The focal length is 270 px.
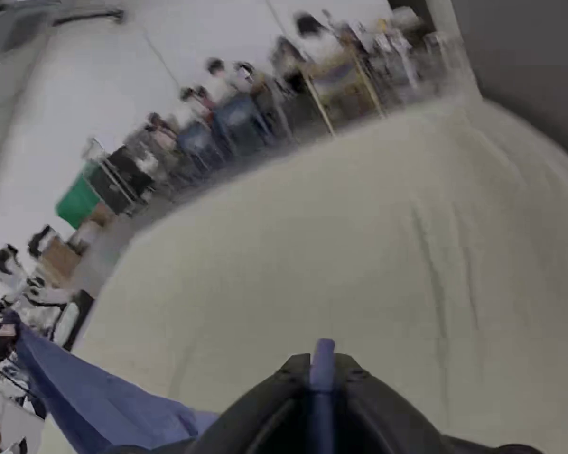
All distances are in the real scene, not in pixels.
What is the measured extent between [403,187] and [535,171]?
32.9cm

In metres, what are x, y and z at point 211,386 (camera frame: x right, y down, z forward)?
(-0.155, 0.316, 0.471)

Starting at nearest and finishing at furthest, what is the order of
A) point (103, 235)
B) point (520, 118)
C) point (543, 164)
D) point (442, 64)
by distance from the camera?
point (543, 164) → point (520, 118) → point (442, 64) → point (103, 235)

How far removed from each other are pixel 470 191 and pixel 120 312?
123.4cm

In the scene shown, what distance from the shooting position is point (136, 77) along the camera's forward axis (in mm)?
5189

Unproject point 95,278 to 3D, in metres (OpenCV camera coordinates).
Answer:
(-3.061, 0.748, 3.666)

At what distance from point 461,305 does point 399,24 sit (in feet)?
9.153

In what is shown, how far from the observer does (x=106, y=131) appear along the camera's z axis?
19.968ft

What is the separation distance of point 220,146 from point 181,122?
62.3 cm

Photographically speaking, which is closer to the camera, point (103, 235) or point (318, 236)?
point (318, 236)

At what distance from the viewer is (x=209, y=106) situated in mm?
3232

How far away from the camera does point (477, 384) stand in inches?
9.67

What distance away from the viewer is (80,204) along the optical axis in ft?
23.951

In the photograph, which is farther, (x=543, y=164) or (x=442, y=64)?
(x=442, y=64)

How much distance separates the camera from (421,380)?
11.61 inches

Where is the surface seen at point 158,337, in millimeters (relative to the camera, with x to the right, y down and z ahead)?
(-366, 305, 683)

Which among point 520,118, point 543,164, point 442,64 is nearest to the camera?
point 543,164

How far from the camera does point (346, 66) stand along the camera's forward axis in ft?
7.284

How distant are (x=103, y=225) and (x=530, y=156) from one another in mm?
8514

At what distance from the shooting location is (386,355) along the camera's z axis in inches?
13.80

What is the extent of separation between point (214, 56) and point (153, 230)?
4982mm

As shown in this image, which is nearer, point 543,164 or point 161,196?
point 543,164

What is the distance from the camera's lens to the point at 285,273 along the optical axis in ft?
1.987
